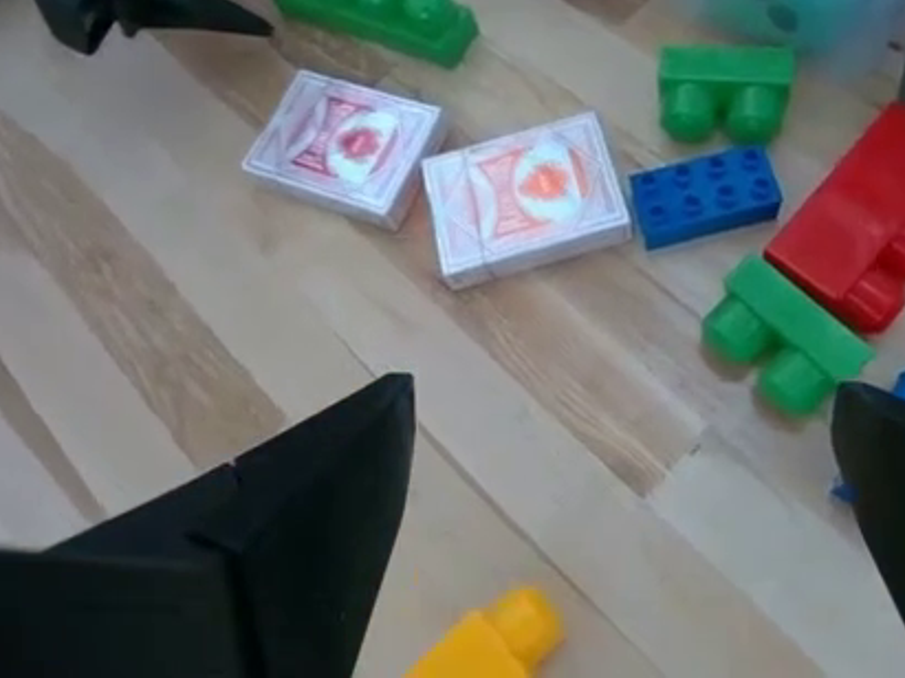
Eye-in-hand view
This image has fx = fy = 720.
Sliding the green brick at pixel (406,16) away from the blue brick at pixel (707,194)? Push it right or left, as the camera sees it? left
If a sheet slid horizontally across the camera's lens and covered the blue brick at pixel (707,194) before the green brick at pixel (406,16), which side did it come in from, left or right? right
